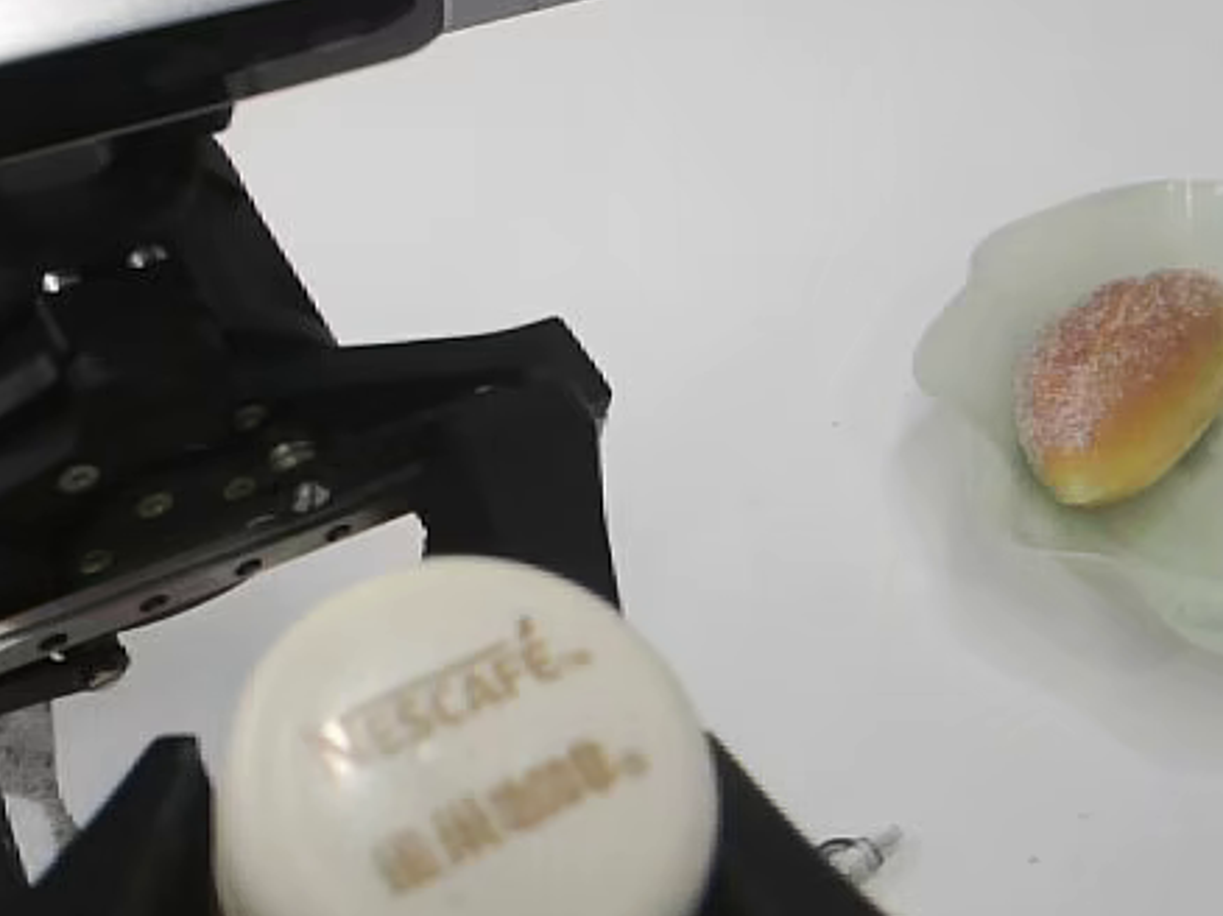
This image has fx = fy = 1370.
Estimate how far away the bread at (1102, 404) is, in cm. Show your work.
Actual size ≈ 10.7 cm
Edge pixels: (1037, 470), (1222, 285)
Size in the image = sqrt((1222 - 1037)^2 + (470 - 285)^2) = 262 px
Depth = focal length * actual size / size in the image = 1370 * 10.7 / 262 = 56.0 cm
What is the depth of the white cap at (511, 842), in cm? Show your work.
Actual size ≈ 3.1 cm
Edge pixels: (230, 749), (697, 904)
Size in the image = sqrt((697 - 230)^2 + (904 - 749)^2) = 492 px
Depth = focal length * actual size / size in the image = 1370 * 3.1 / 492 = 8.6 cm
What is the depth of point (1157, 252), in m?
0.579
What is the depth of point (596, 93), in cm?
75.2
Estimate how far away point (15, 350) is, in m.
0.172
